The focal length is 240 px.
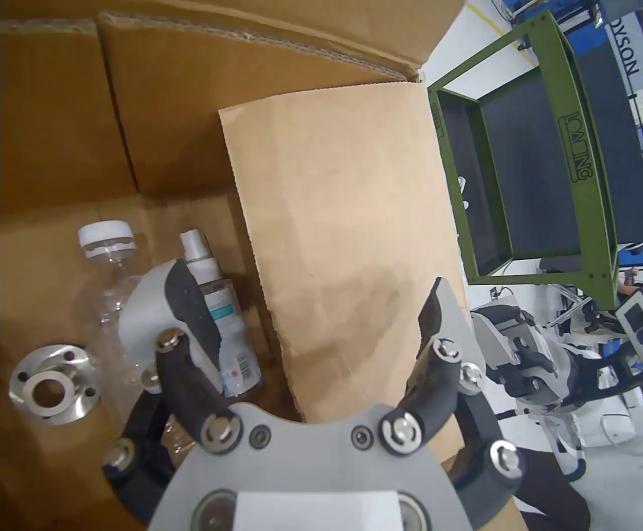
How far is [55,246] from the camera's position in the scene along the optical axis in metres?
0.161

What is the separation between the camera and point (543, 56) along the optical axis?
0.520 meters

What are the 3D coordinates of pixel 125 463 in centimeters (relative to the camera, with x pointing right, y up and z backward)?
(-5.4, -5.5, -6.3)

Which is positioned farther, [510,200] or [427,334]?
[510,200]

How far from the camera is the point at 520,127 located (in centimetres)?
88.0

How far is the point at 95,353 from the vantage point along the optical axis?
16.6 cm

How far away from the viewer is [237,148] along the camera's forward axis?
12.9 cm

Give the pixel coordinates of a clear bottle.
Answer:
[108,281]

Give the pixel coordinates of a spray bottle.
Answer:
(227, 318)

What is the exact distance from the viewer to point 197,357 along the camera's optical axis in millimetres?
85

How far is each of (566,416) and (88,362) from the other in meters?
0.444

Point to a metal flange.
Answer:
(48, 390)

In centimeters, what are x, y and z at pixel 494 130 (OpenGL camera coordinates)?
(75.1, 57.3, -95.4)

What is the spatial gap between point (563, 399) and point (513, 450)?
0.799 feet

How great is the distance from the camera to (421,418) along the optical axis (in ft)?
0.203

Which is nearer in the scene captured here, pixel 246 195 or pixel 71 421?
pixel 246 195

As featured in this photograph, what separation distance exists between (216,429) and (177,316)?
4.4 cm

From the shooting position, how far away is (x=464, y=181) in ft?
2.845

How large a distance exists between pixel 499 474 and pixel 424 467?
0.024m

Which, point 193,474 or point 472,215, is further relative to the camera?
point 472,215
